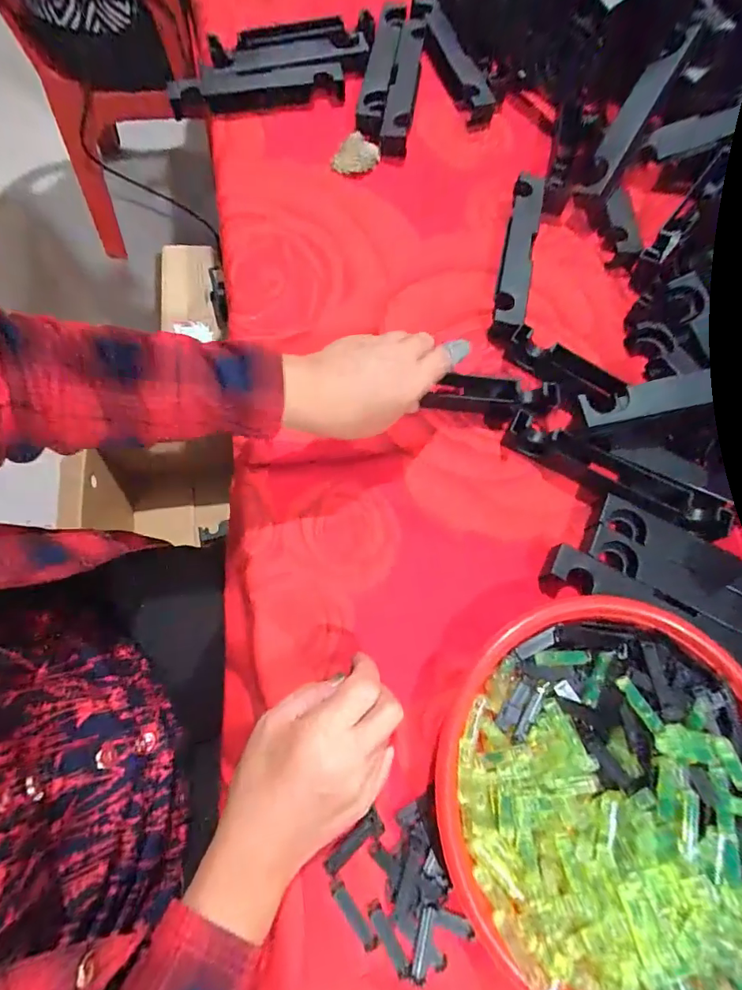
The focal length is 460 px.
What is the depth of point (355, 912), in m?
0.302
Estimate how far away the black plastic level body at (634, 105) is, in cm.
51.7
